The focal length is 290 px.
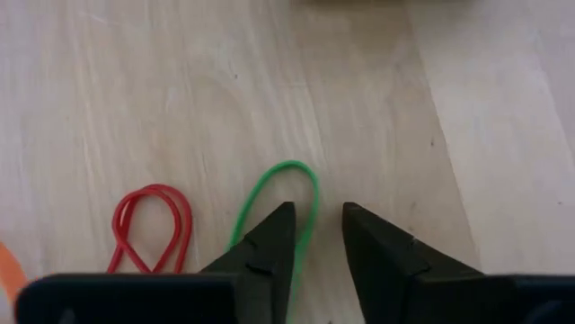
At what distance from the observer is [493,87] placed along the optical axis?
10.6 centimetres

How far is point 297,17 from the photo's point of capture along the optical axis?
0.11 metres

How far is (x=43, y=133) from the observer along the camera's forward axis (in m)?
0.11

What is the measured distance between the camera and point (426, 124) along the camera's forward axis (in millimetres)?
106

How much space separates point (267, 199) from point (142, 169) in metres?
0.05

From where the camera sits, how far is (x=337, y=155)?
0.10 m

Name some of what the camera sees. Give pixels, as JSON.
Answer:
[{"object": "green rubber band", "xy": [292, 175]}, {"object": "small red band", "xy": [154, 220]}]

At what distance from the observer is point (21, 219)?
104mm

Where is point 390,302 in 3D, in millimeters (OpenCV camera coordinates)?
(24, 32, 67)

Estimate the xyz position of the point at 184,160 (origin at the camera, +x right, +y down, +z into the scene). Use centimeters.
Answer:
(-3.8, -0.1, 10.6)

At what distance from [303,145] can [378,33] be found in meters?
0.05

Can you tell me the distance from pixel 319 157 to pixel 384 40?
0.166ft

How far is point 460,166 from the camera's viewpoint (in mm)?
104

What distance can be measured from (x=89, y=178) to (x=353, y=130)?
9.8 centimetres

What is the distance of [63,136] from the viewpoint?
0.351ft
